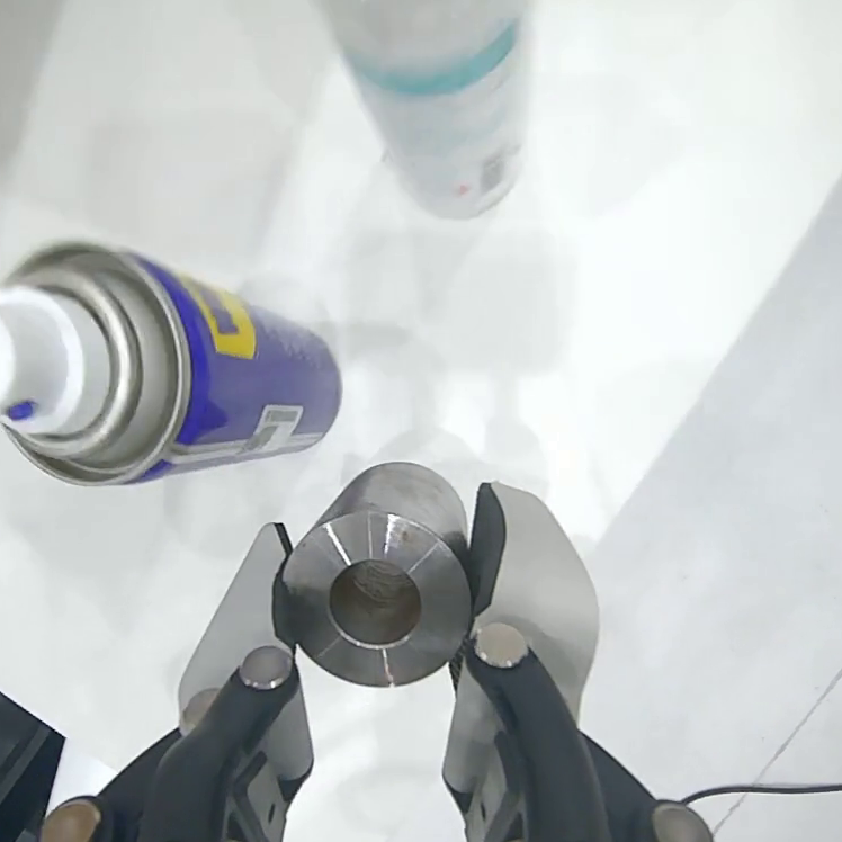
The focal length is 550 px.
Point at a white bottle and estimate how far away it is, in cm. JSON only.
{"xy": [436, 66], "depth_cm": 8.7}
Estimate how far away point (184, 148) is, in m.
0.176
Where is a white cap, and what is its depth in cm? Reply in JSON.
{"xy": [14, 356], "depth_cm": 7.6}
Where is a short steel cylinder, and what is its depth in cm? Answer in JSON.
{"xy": [376, 584], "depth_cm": 11.0}
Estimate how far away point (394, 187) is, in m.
0.166
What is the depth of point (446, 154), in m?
0.118
